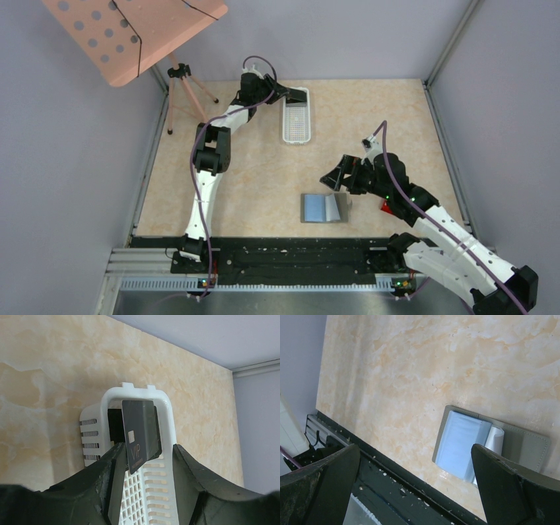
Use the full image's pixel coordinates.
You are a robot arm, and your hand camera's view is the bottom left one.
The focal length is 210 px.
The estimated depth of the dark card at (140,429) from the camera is 17.7 centimeters.
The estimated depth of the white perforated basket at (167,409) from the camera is 23.0 centimeters.
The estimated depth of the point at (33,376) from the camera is 15.9 centimeters.
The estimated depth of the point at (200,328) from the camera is 31.7 centimeters.
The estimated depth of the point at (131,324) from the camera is 26.6 centimeters.
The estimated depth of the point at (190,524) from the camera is 8.3 centimeters.
